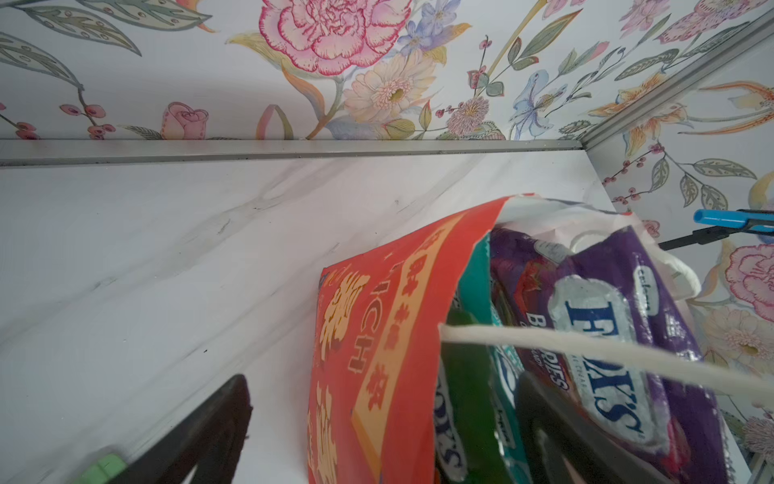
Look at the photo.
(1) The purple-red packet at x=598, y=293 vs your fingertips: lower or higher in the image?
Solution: In the image, the purple-red packet at x=598, y=293 appears higher than the fingertips.
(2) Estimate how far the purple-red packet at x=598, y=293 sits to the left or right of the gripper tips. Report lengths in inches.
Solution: Around 4 inches right.
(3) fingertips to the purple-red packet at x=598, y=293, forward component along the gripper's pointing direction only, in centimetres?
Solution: 4 centimetres more.
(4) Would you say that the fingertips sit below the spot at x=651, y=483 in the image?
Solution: No.
